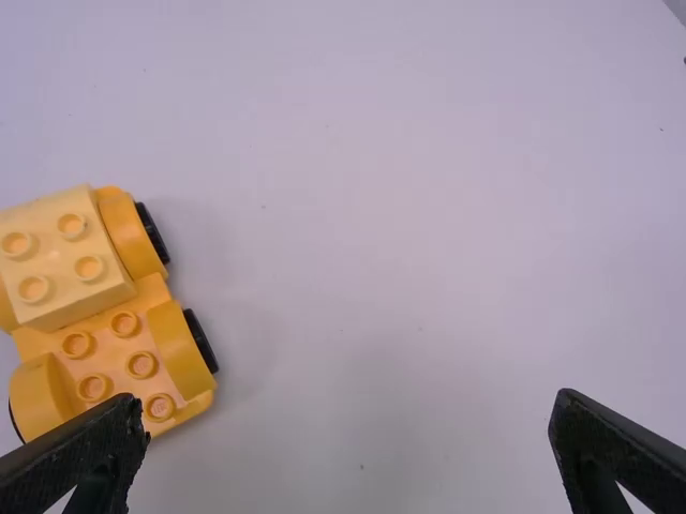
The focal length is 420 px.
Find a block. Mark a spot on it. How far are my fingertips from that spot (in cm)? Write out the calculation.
Where the fingertips would meet: pixel (347, 415), depth: about 9.5 cm
Block: pixel (62, 272), depth: about 13.3 cm
Forward = object depth - fingertip depth = 13.3 - 9.5 = 3.8 cm
Right of the fingertips: about -9.0 cm
Down from the fingertips: about -3.1 cm
Straight-line distance = sqrt(forward^2 + right^2 + down^2) = sqrt(3.8^2 + (-9.0)^2 + (-3.1)^2) = 10.2 cm
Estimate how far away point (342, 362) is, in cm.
18.0
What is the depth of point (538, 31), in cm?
27.4
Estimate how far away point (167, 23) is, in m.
0.218
